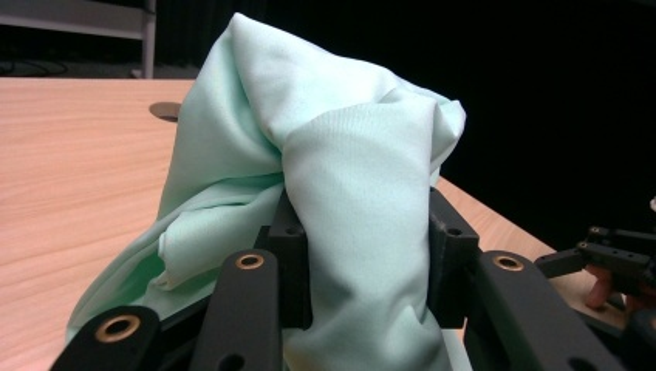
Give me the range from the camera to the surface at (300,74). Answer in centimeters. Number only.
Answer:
9.5
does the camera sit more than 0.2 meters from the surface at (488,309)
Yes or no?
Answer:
no
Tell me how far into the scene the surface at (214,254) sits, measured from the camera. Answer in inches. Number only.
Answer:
3.8
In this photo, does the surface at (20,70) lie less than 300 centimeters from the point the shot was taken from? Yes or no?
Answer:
yes
